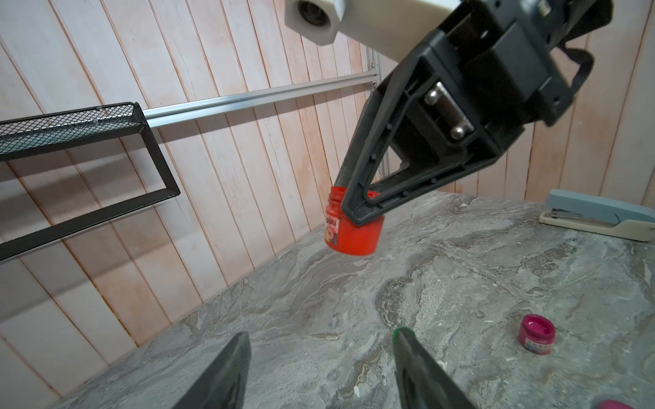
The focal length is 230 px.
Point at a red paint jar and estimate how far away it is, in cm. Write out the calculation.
Pixel: (537, 328)
Opposite edges: (532, 351), (542, 316)
Apparent size = √((542 − 532)² + (351 − 316)²) = 36 px
Actual size ≈ 4.3 cm
Depth = focal length × actual size ÷ apparent size = 230 × 4.3 ÷ 36 = 27.5 cm
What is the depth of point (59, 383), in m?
0.38
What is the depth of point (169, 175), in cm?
36.5
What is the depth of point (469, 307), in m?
0.36
